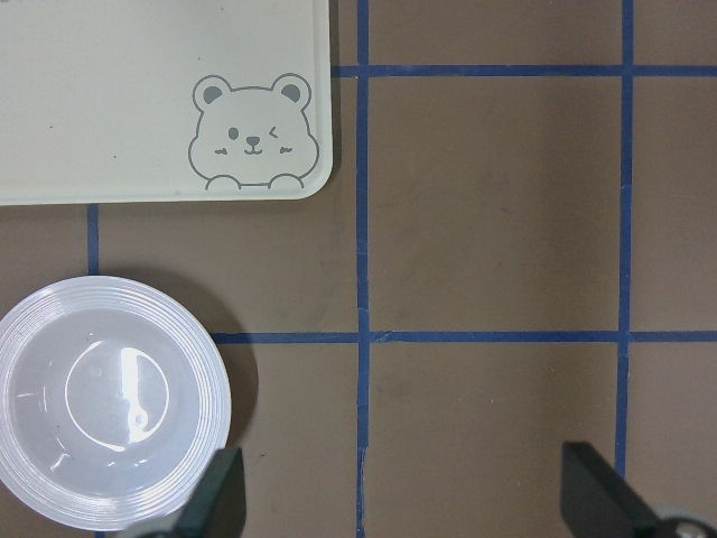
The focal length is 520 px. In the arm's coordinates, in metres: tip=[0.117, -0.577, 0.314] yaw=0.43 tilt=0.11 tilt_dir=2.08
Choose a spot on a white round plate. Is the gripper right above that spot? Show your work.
White round plate: pixel (115, 398)
Spot straight below the gripper: (378, 337)
Gap right in the image ≈ -0.241 m
Gap up in the image ≈ -0.052 m
Image right, in the arm's axes = (cos(yaw), sin(yaw)) = (cos(0.43), sin(0.43)) = (0.909, 0.417)
Image up, in the arm's axes = (-sin(yaw), cos(yaw)) = (-0.417, 0.909)
Move = gap right * image right + gap up * image up = -0.241 * (0.909, 0.417) + (-0.052) * (-0.417, 0.909) = (-0.197, -0.148) m
Target = tip + move = (0.117, -0.577) + (-0.197, -0.148) = (-0.080, -0.725) m
Distance to move = sqrt((-0.197)^2 + (-0.148)^2) = 0.246 m
Lined up (within 0.02 m)? 0.246 >= 0.02, so no
